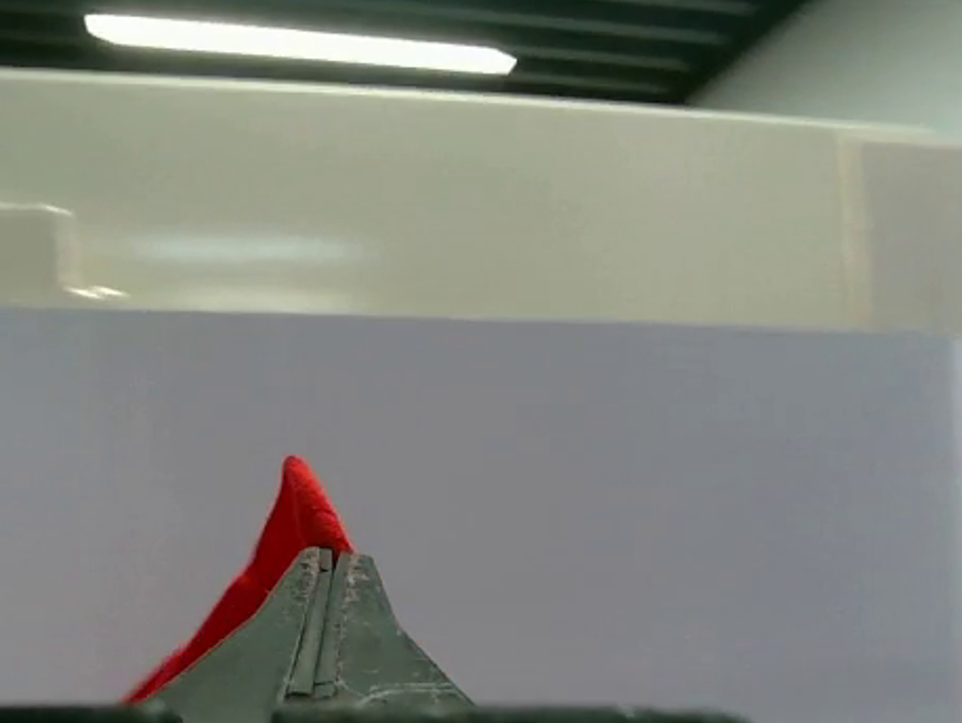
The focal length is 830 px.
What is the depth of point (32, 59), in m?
3.067
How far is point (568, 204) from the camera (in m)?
0.913
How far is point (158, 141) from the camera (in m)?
0.879
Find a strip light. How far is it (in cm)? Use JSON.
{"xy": [299, 45], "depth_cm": 323.0}
